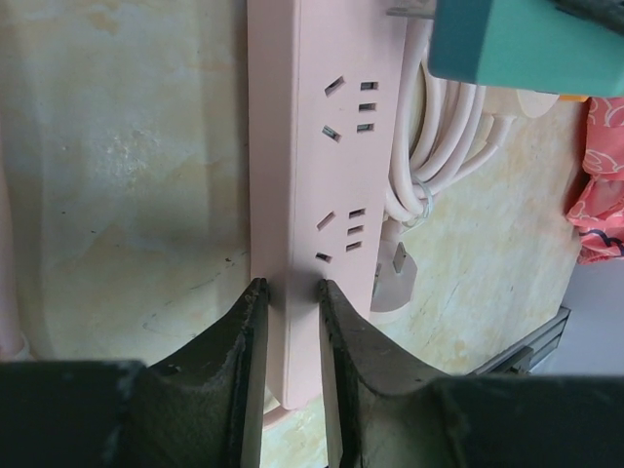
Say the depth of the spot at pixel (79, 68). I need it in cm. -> 10.0 cm
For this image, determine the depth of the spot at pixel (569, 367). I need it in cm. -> 73.3 cm
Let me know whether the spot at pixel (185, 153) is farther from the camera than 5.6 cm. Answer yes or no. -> yes
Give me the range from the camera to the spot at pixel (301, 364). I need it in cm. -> 15.6 cm
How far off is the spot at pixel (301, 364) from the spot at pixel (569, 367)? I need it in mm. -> 750 mm
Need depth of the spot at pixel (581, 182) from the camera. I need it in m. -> 0.515 m
